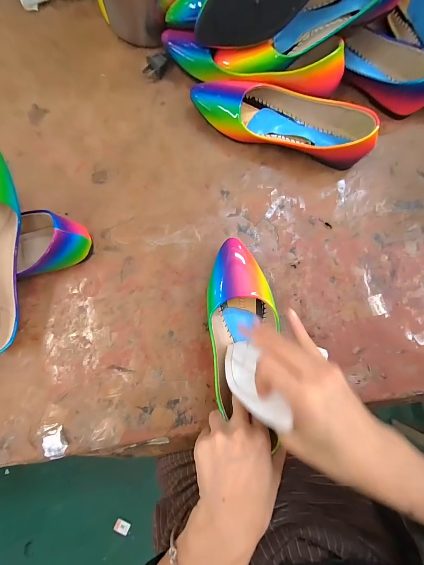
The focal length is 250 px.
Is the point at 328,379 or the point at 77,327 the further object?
the point at 77,327

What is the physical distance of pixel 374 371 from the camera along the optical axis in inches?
13.35

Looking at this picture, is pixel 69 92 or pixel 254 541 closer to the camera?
pixel 254 541

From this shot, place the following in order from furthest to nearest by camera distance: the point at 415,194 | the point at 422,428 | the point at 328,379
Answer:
the point at 422,428, the point at 415,194, the point at 328,379

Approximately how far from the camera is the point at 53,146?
1.192 feet

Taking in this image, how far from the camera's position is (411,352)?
34.4 centimetres

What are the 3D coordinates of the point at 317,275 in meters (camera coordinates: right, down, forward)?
(0.147, -0.010, 0.356)

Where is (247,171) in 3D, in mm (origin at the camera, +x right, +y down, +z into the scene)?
(52, -162, 373)

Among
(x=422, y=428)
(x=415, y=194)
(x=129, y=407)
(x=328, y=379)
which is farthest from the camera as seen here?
(x=422, y=428)

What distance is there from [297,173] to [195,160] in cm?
15.0

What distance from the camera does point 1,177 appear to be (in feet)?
0.84

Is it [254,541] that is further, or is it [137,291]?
[137,291]

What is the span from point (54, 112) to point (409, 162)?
1.750 ft

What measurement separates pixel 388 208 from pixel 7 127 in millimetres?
557

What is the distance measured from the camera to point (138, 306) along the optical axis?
340 millimetres

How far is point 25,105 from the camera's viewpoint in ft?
1.22

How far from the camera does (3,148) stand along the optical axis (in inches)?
14.00

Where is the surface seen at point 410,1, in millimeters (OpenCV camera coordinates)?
(300, -425, 385)

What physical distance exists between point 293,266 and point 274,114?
229 mm

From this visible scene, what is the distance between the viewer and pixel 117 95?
0.38m

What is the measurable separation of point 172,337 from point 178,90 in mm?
368

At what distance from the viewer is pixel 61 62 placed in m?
0.39

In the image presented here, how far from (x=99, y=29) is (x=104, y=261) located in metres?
0.36
